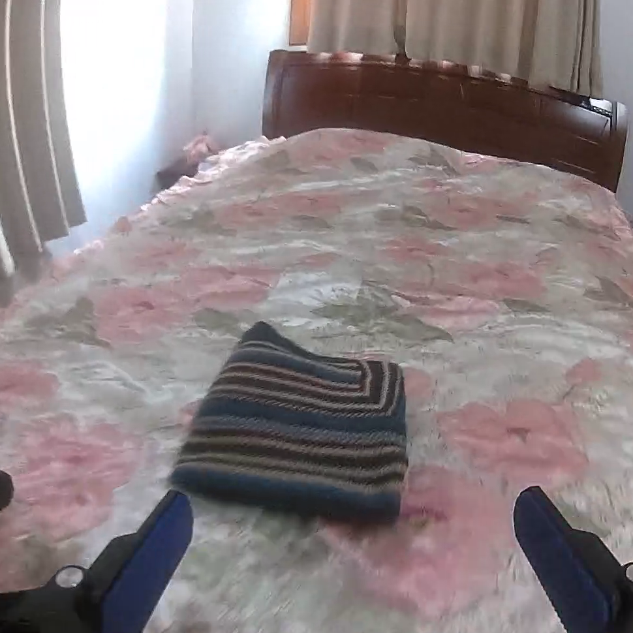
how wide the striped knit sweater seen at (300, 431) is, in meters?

0.253 meters

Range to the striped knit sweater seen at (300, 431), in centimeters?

44.5 centimeters

